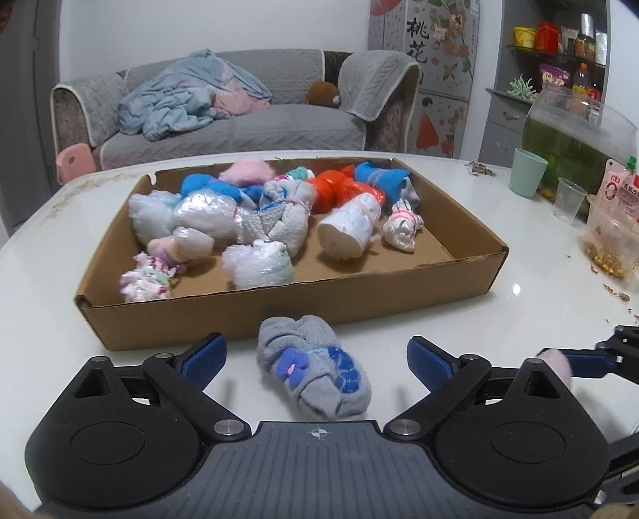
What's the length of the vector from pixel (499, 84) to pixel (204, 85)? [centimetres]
Approx. 151.4 cm

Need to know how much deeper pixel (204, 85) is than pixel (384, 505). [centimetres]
Approx. 112.5 cm

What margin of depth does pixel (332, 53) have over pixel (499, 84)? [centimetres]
Approx. 28.0 cm

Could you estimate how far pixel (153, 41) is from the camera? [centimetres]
Approx. 116.7 cm

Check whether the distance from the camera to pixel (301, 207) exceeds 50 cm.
No

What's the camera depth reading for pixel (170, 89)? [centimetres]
Approx. 108.2 cm

